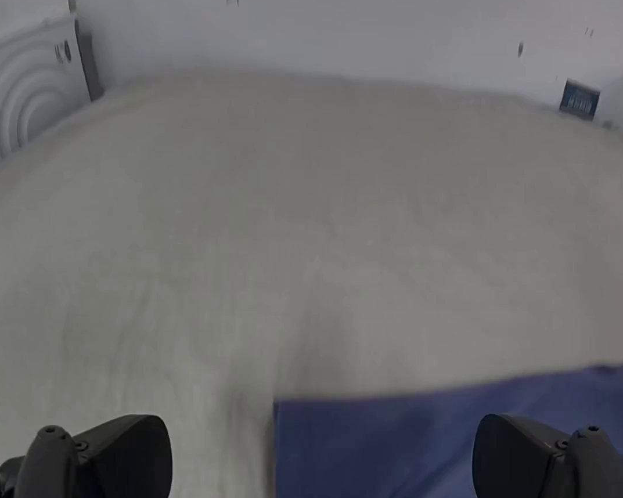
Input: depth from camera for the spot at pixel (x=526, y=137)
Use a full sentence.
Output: The camera sees the spot at pixel (x=526, y=137) at a depth of 62.2 centimeters.
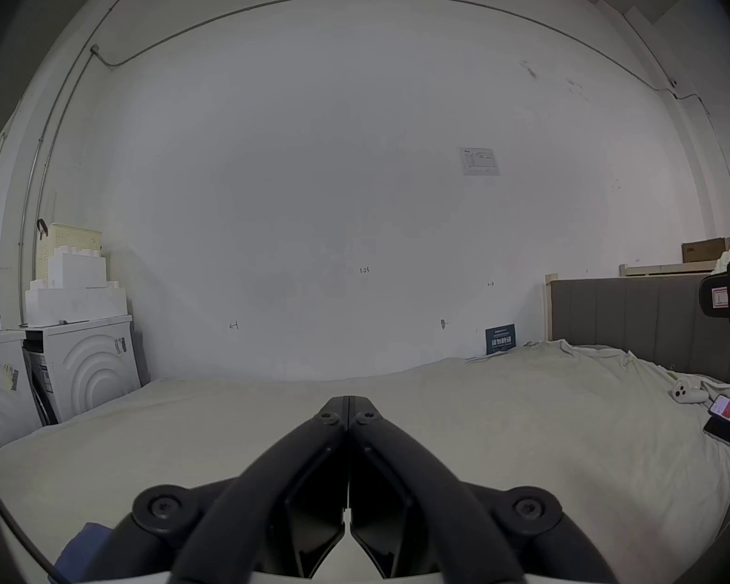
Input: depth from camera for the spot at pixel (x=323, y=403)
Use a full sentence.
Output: The camera sees the spot at pixel (x=323, y=403) at a depth of 84.7 centimeters.
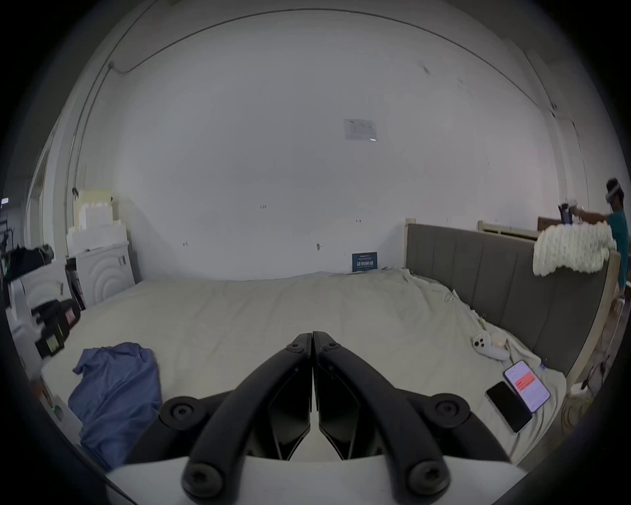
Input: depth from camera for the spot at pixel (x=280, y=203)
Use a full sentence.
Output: The camera sees the spot at pixel (x=280, y=203) at a depth of 115.1 centimeters.
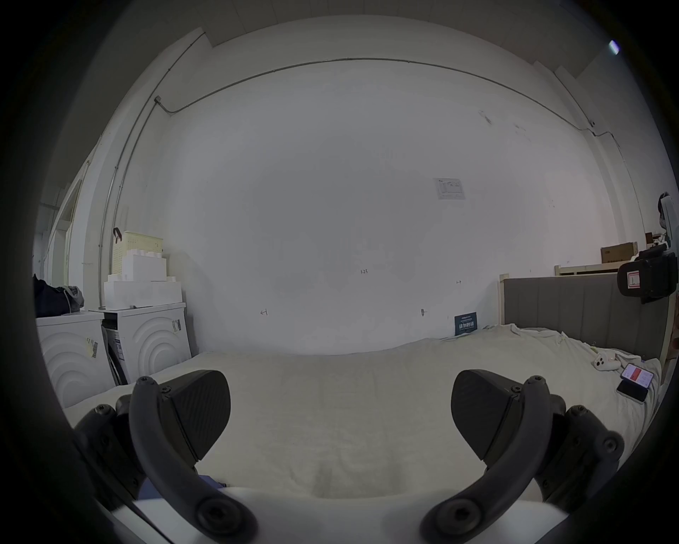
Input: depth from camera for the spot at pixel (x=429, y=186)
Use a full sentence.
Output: The camera sees the spot at pixel (x=429, y=186) at a depth of 118.6 centimeters.
